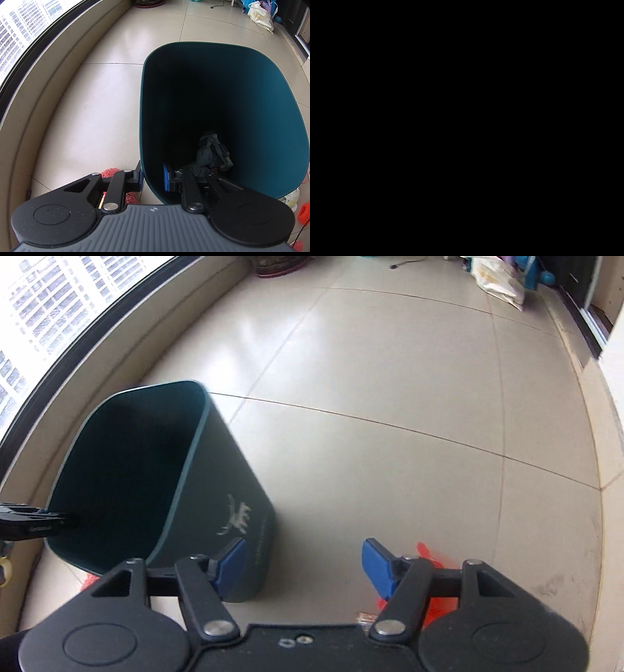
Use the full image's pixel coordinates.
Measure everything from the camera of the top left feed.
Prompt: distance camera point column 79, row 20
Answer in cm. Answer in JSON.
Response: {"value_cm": 46.6}

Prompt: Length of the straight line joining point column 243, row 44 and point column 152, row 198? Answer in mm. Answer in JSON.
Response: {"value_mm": 816}

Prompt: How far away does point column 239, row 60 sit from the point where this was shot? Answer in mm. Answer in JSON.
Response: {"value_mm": 167}

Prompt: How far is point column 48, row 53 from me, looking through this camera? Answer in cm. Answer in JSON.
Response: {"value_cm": 39.0}

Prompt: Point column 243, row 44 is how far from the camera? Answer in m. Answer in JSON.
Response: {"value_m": 0.561}

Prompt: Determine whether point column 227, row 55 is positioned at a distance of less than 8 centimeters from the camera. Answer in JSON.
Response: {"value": false}

